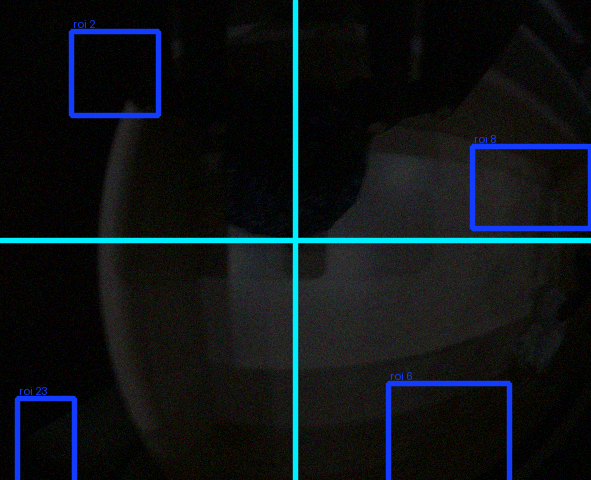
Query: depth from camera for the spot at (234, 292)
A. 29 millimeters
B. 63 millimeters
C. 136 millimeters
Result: C.
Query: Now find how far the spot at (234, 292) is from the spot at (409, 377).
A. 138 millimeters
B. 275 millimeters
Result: A.
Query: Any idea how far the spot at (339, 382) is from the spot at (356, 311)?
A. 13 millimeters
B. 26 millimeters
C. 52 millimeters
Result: C.
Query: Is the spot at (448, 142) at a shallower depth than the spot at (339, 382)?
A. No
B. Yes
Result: A.
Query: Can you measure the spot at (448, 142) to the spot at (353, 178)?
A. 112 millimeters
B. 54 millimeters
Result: A.
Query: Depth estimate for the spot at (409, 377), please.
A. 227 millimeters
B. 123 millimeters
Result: B.
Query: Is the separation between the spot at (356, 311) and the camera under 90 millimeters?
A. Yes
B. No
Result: B.
